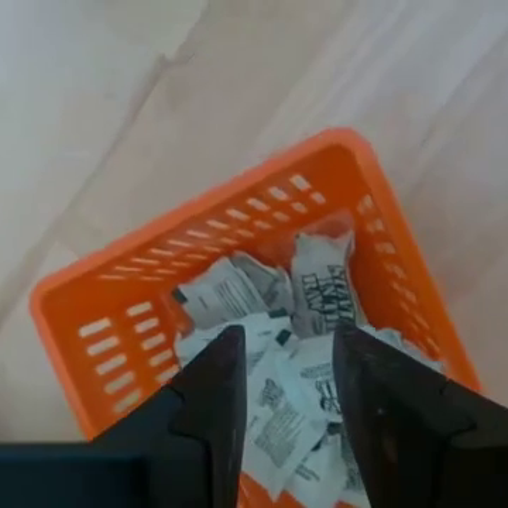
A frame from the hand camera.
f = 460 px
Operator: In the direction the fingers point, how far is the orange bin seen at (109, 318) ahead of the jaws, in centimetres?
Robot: 5.2 centimetres
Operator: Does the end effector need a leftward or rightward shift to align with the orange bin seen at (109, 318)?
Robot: left
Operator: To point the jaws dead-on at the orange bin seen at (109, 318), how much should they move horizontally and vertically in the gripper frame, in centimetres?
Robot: 5.9 centimetres left and 2.1 centimetres down
